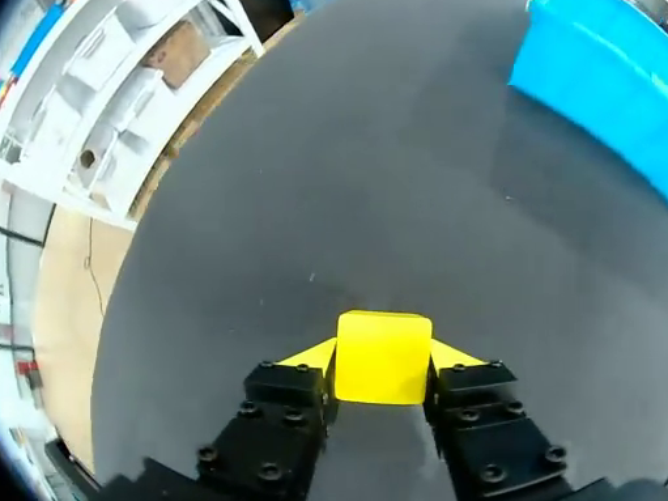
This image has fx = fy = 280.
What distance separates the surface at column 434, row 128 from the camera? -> I'd estimate 14.4cm.
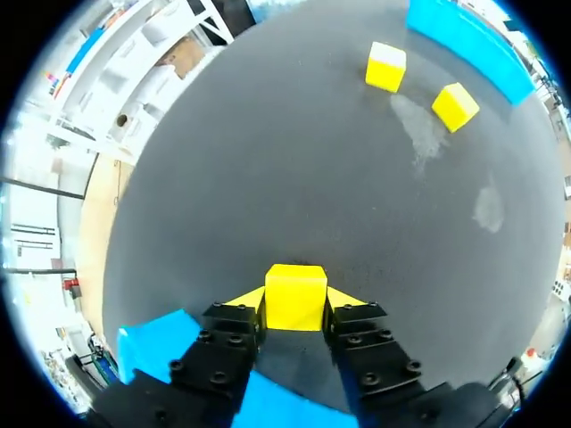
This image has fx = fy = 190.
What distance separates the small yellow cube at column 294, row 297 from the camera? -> I'd estimate 9.4cm.
